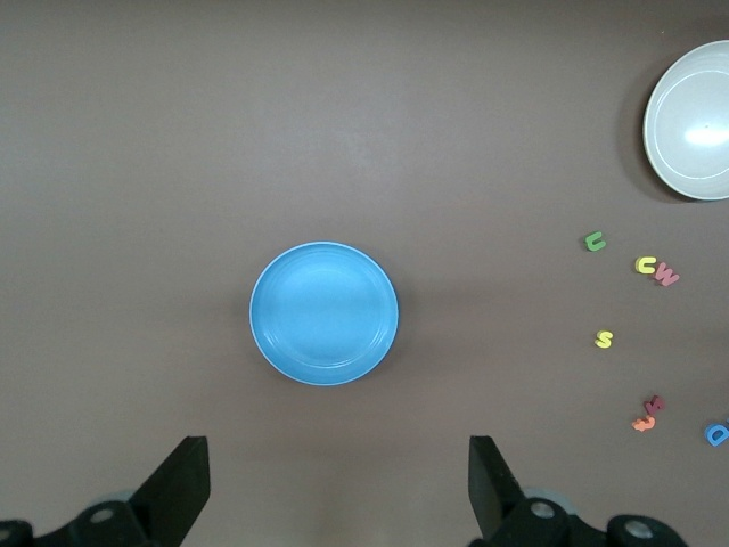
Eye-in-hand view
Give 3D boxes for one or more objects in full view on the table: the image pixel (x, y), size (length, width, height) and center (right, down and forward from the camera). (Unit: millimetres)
blue plate: [322, 312], [194, 191, 21], [-54, 55, 604] mm

